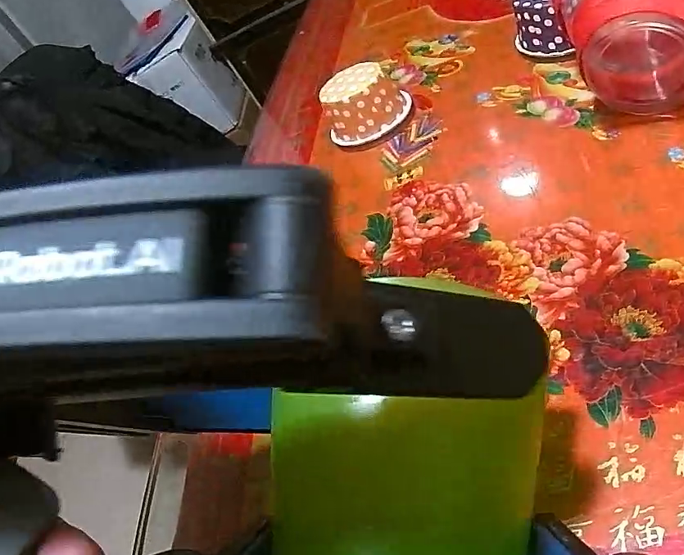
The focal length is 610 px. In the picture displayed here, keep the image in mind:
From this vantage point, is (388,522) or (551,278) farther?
(551,278)

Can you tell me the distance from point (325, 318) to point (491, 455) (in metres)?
0.058

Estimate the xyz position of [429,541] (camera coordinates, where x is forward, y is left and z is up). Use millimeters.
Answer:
(102, -15, -48)

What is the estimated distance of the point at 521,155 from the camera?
25.8 centimetres

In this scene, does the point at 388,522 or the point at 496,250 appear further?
the point at 496,250

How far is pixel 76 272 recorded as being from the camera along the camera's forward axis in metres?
0.060

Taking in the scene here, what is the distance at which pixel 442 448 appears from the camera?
104 millimetres

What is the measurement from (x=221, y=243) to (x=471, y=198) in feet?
0.672

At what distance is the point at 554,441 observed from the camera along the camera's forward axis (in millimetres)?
168

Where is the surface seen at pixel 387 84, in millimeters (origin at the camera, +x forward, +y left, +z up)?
(308, -21, 101)

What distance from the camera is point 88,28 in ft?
4.531

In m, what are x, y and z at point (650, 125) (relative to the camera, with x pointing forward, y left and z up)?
(0.234, -0.129, 0.070)

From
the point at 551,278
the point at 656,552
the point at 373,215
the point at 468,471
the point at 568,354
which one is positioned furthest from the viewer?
the point at 373,215

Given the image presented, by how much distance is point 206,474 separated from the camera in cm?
22.9

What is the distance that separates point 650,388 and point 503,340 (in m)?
0.090

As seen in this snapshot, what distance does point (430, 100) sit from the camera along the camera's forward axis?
0.324 metres

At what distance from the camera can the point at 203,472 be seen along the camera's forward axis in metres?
0.230

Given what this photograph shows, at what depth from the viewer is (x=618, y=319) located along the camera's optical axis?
183 millimetres

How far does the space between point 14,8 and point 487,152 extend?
1.295 m

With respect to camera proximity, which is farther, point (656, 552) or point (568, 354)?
point (568, 354)

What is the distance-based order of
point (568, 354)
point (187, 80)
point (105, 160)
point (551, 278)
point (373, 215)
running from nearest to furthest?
point (568, 354), point (551, 278), point (373, 215), point (105, 160), point (187, 80)

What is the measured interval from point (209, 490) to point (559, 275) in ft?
0.505
